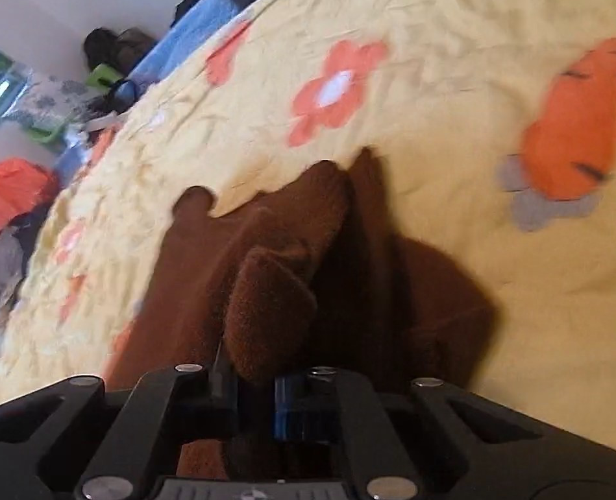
**Question:** Tell me how far into the scene point (348,137) sits, measured from the camera. (Unit: mm)
**Answer:** 294 mm

**Question:** please estimate depth for the brown garment seen at (271,293)
(Unit: mm)
**Answer:** 124 mm

**Question:** From this vantage point, how far off is point (365,233)? (Unit: mm)
**Answer:** 197 mm

